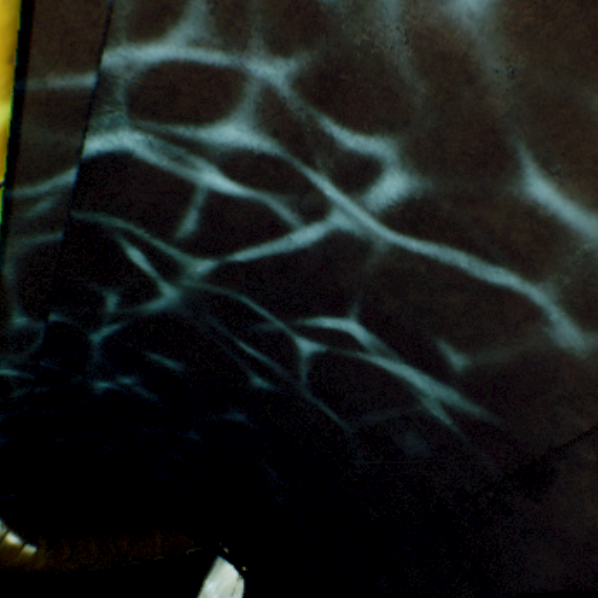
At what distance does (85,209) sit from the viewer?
8.41ft

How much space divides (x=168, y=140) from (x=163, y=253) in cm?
61

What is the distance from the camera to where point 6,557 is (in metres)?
4.71

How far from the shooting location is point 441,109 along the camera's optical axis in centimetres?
207

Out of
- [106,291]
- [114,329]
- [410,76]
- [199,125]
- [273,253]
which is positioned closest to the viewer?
[410,76]

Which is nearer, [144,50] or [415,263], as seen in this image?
[144,50]

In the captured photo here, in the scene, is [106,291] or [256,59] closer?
[256,59]

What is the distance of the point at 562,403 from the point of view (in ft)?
7.63

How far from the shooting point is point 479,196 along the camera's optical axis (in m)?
2.19

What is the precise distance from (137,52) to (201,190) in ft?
1.91

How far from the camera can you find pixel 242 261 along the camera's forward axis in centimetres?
277

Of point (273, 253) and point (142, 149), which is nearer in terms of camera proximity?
point (142, 149)

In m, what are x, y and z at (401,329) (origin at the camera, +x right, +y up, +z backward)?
(0.52, -0.16, -2.71)

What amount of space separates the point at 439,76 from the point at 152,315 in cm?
190

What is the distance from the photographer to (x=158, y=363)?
11.3 ft

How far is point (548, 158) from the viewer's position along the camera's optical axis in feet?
6.58

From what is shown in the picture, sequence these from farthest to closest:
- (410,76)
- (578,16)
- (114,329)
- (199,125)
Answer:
(114,329) → (199,125) → (410,76) → (578,16)

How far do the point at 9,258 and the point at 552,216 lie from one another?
221cm

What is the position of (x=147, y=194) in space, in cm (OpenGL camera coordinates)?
(-62, 42, -253)

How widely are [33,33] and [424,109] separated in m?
1.24

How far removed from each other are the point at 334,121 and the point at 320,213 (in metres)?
0.41

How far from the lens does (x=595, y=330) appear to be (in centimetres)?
215

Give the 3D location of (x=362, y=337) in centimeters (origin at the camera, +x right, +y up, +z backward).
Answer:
(34, -21, -285)
